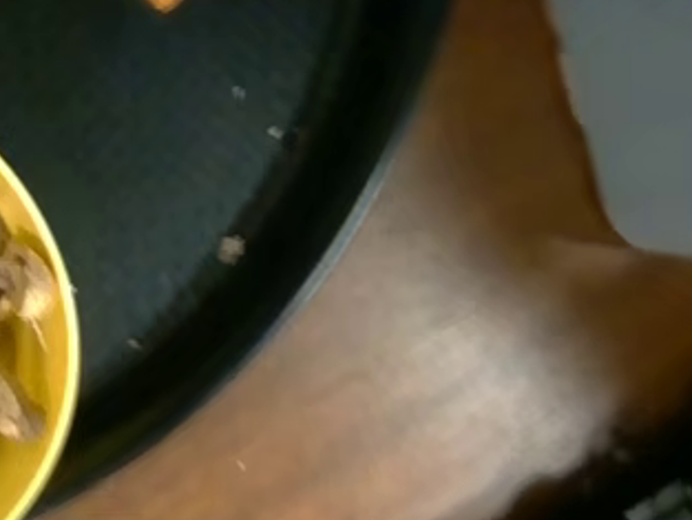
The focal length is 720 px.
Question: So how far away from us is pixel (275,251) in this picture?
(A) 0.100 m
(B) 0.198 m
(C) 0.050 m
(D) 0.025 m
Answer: (B)

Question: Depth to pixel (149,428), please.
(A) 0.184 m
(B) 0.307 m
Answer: (A)

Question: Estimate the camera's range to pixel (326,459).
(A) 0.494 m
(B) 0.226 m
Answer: (B)

